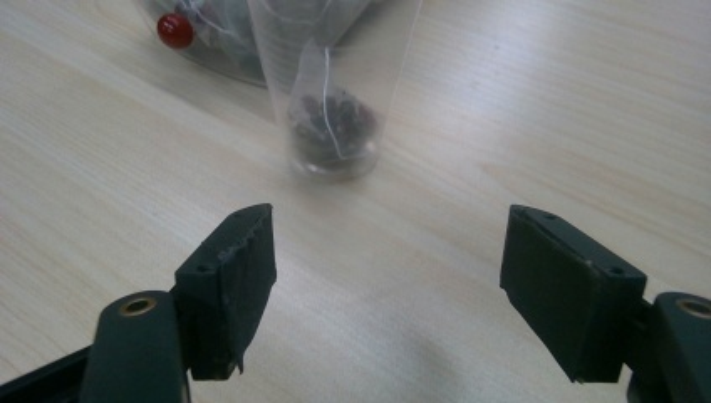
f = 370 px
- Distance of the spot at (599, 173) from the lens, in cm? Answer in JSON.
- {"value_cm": 19.4}
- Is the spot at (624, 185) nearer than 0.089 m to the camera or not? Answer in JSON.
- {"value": false}
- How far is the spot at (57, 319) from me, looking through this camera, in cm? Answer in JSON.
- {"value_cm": 13.4}
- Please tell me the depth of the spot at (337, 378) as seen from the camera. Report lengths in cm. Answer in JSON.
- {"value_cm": 12.9}
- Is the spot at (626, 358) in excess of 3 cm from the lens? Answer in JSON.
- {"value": true}
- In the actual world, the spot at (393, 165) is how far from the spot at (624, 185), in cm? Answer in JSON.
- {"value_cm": 12.3}
